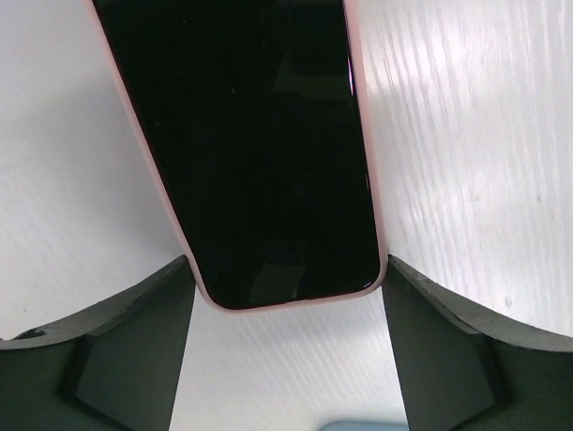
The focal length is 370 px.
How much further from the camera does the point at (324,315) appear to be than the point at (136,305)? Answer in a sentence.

The point at (324,315) is 6.6 cm farther back.

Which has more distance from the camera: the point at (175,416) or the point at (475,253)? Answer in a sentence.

The point at (175,416) is further away.

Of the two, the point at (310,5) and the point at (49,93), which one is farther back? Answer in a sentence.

The point at (49,93) is farther.

